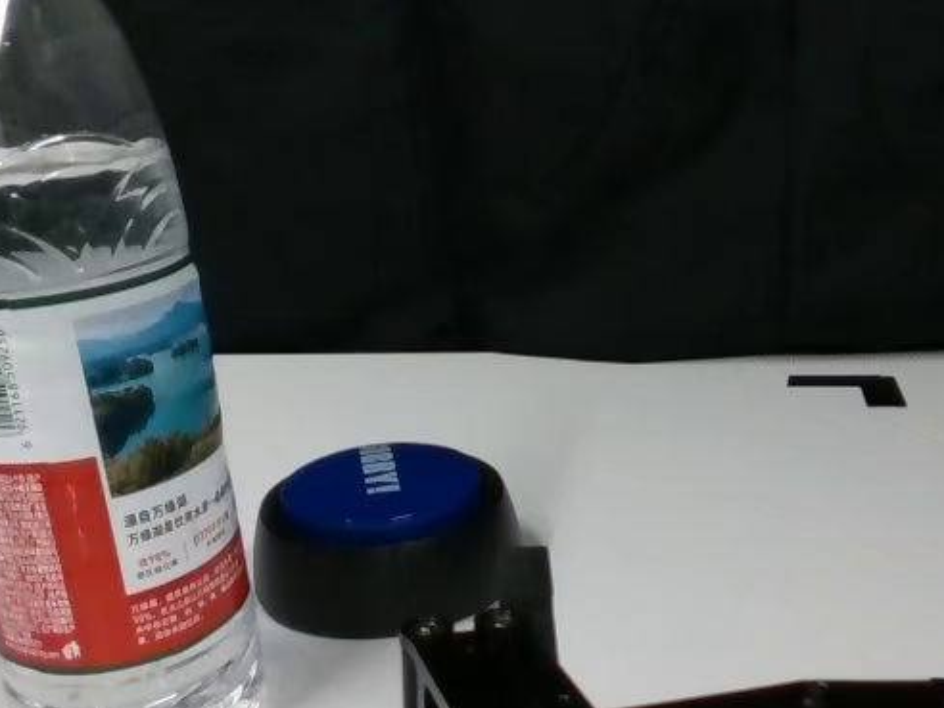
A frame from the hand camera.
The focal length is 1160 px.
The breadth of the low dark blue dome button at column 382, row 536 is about 82 mm.
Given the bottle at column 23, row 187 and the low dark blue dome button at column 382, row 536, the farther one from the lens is the low dark blue dome button.
